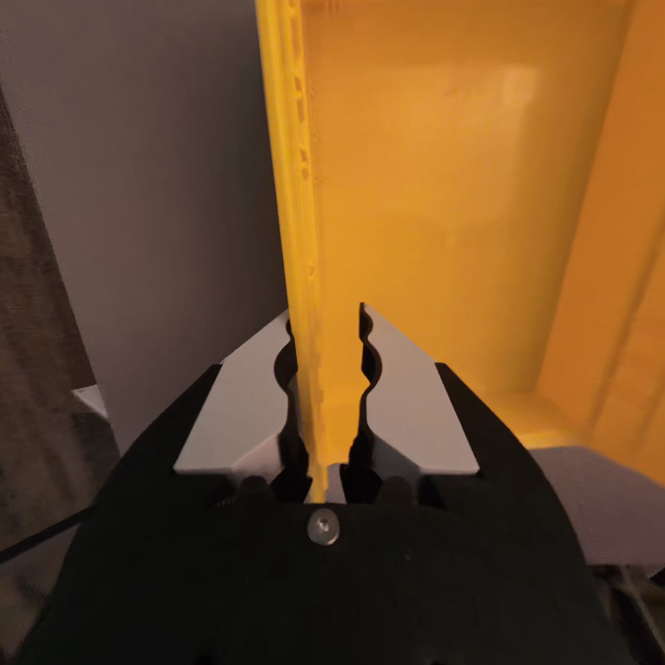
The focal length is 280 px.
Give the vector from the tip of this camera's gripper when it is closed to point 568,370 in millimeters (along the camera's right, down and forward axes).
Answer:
(175, 42, 53)

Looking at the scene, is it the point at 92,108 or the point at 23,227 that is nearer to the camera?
the point at 92,108

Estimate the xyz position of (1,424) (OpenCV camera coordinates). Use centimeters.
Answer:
(-130.3, 36.1, 110.0)

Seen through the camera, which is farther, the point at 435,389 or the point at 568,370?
the point at 568,370

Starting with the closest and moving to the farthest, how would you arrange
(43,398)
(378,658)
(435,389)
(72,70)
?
(378,658), (435,389), (72,70), (43,398)

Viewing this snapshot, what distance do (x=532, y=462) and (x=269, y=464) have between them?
62mm

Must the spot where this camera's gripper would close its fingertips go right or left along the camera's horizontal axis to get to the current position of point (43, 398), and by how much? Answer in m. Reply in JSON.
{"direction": "left", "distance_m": 1.101}

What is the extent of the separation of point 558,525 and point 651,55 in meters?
0.238

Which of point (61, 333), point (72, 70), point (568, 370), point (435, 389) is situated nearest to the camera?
point (435, 389)

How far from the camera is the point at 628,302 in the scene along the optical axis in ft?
0.542

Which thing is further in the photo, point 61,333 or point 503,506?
point 61,333

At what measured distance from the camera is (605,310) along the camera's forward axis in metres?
0.179

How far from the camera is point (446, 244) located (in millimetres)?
196

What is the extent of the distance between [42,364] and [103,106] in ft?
4.189

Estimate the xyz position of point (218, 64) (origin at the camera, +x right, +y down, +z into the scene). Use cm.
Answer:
(-6.6, -15.4, 16.0)

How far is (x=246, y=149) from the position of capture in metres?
0.176

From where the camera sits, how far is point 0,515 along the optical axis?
1271 mm

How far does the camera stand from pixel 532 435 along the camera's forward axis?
0.661 feet

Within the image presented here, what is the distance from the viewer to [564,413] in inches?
8.31

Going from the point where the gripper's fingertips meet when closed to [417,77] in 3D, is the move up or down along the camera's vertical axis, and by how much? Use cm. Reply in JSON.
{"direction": "up", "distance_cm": 13.2}

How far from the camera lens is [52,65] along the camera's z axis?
157 millimetres

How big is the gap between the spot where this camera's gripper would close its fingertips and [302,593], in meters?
0.123

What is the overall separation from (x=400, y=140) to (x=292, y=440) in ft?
0.600

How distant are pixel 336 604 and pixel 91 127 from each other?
0.832 ft

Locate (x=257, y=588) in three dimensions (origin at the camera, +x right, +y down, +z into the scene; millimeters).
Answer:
(-12, 40, 43)

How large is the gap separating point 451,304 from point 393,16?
0.560 feet

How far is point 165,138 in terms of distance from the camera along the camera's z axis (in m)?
0.172
